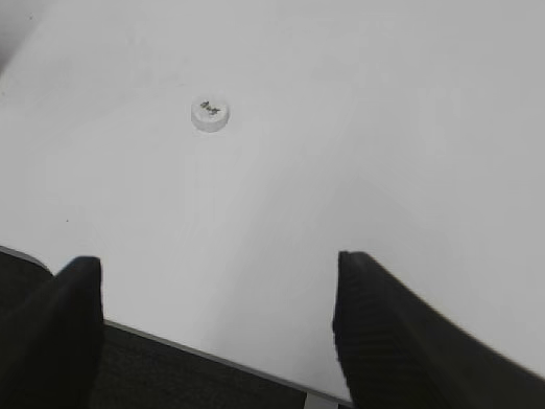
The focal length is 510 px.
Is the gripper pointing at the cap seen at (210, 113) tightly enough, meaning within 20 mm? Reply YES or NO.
NO.
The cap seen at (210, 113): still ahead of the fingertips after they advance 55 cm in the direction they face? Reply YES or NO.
NO.
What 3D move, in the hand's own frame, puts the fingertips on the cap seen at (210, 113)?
5 mm left, 43 mm down and 295 mm forward.
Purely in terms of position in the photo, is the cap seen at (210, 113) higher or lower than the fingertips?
Higher.
